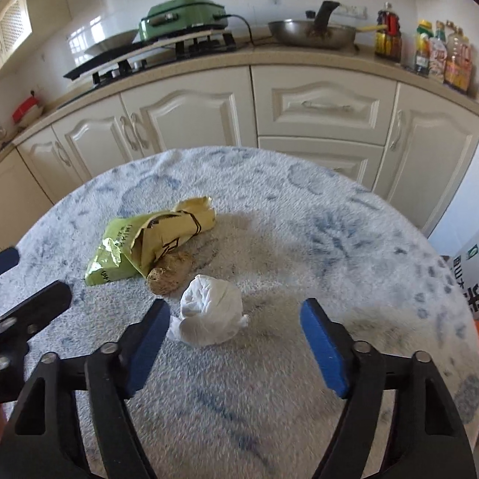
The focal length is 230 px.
| fleecy white-and-blue cloth position in the image | (x=276, y=228) |
| grip width for the crumpled white tissue ball | 3.9 centimeters |
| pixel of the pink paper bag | Pink paper bag not found |
